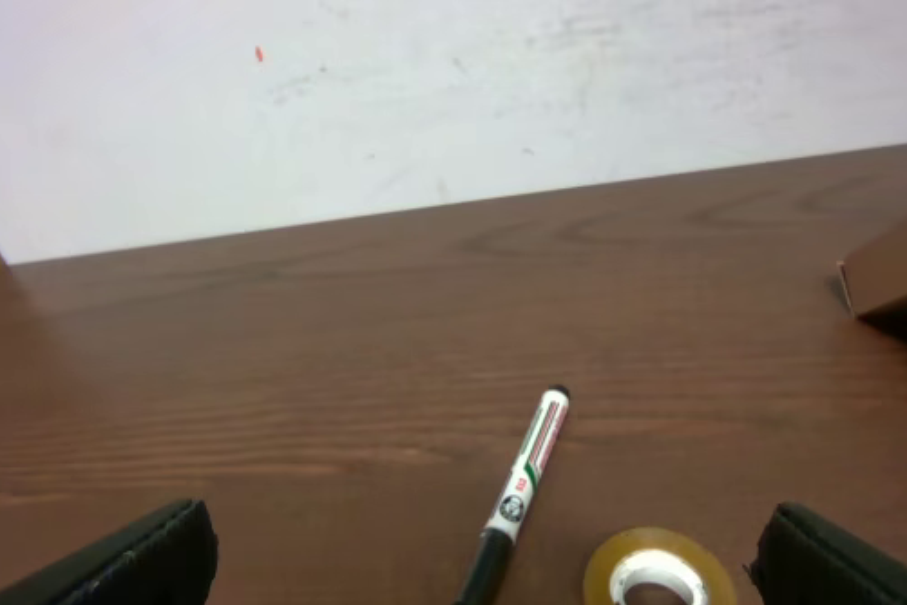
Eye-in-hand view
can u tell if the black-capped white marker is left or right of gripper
right
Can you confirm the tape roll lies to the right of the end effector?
Yes
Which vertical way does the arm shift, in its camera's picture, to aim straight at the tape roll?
down
